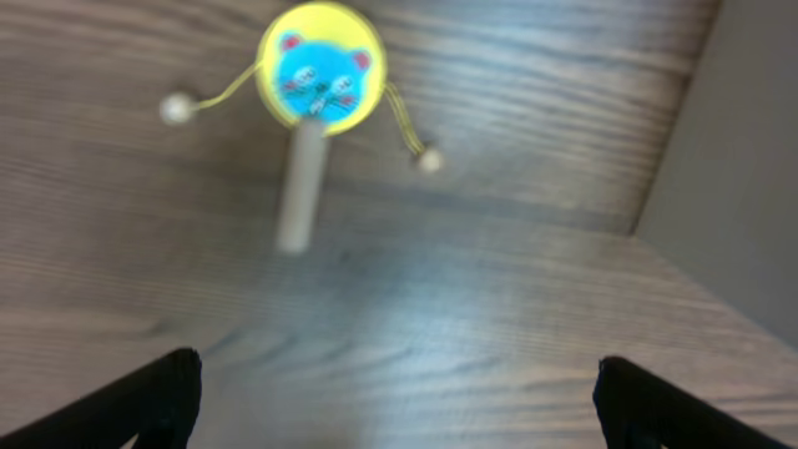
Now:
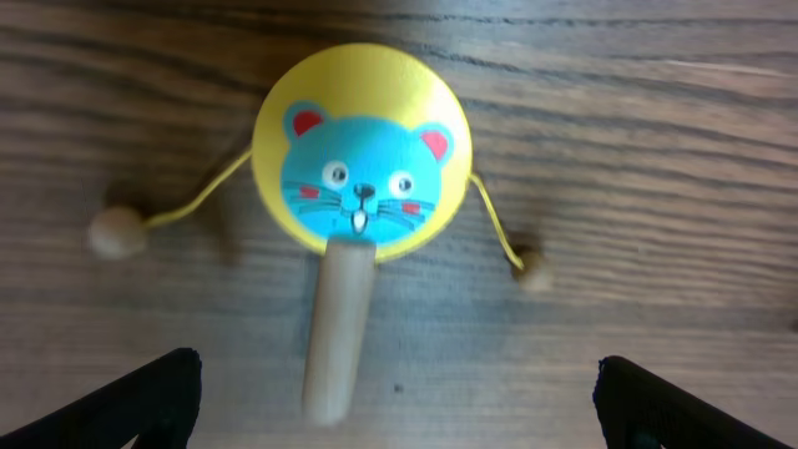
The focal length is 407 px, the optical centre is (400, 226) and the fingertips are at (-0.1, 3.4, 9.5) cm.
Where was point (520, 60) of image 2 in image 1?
[419, 21]
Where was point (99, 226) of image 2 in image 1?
[167, 102]
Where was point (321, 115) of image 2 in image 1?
[300, 38]
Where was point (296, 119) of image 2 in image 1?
[286, 40]
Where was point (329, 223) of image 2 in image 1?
[300, 107]
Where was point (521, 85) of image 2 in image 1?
[420, 36]
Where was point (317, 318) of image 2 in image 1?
[288, 171]
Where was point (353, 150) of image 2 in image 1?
[317, 60]
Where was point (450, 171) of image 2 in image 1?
[371, 77]
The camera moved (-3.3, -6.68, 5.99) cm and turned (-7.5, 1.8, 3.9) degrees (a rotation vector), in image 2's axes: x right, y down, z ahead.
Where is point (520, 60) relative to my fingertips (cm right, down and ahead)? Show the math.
In image 1: (419, 21)
Lens distortion: small
With the camera's turn undone = (419, 21) rotated by (7.5, -1.8, -3.9) degrees = (390, -51)
Shift in x = 390 - 520 = -130 px
Pixels from centre = 390 - 400 = -10 px
Depth = (focal length * move right - pixels from centre * move ahead) / shift = (407 * (-3.3) - (-10) * 5.99) / (-130) = (-1343.1 - (-59.9)) / (-130) = -1283.2 / (-130) = 9.9 cm
Right of the camera = (x - centre x) * depth / focal length = (520 - 400) * 9.9 / 407 = 2.9 cm
Down from the camera = (y - centre y) * depth / focal length = (60 - 226) * 9.9 / 407 = -4.0 cm
From the fingertips = (right, down, depth) - fingertips = (2.9, -4.0, 9.9) - (-0.1, 3.4, 9.5) = (3.0, -7.4, 0.4) cm
Between the fingers? no
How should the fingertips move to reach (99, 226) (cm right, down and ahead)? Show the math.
In image 1: (167, 102)
Lens distortion: small
With the camera's turn undone = (167, 102) rotated by (7.5, -1.8, -3.9) degrees = (127, 56)
Shift in y = 56 - 226 = -170 px
Pixels from centre = 56 - 226 = -170 px
Depth = (focal length * move down - pixels from centre * move ahead) / shift = (407 * (-6.68) - (-170) * 5.99) / (-170) = (-2718.76 - (-1018.3)) / (-170) = -1700.46 / (-170) = 10.0 cm
Right of the camera = (x - centre x) * depth / focal length = (99 - 400) * 10.0 / 407 = -7.4 cm
Down from the camera = (y - centre y) * depth / focal length = (226 - 226) * 10.0 / 407 = 0.0 cm
From the fingertips = (right, down, depth) - fingertips = (-7.4, 0.0, 10.0) - (-0.1, 3.4, 9.5) = (-7.3, -3.4, 0.5) cm
Between the fingers? no
